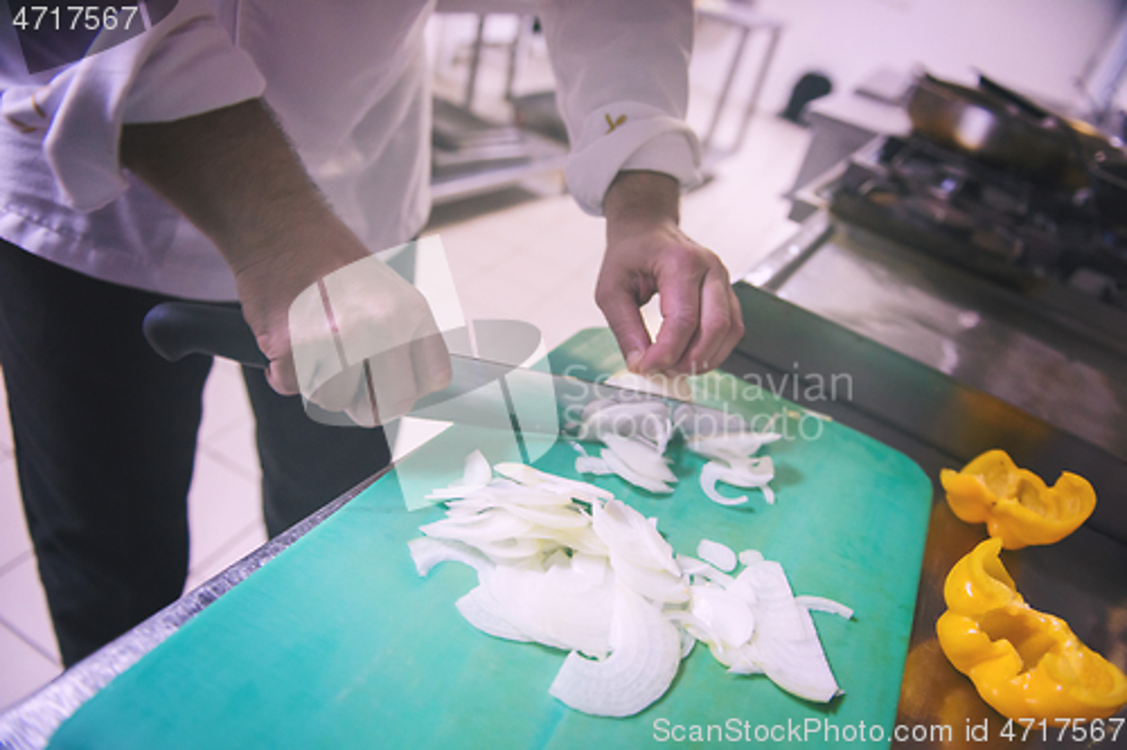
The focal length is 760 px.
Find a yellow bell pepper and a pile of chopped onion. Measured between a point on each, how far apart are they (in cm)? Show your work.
Yellow bell pepper: pixel (1017, 501), depth ≈ 42.3 cm
Pile of chopped onion: pixel (616, 588), depth ≈ 35.0 cm
Gap across the image ≈ 23.2 cm
Depth gap = 42.3 - 35.0 = 7.3 cm
Total distance = √(gap across the image² + depth gap²) = √(23.2² + 7.3²) = 24.3 cm
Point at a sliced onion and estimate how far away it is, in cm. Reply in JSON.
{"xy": [787, 638], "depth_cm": 35.2}
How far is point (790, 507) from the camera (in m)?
0.426
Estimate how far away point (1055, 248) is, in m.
0.666
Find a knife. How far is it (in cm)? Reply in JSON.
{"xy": [449, 402], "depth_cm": 39.6}
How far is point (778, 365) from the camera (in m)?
0.528
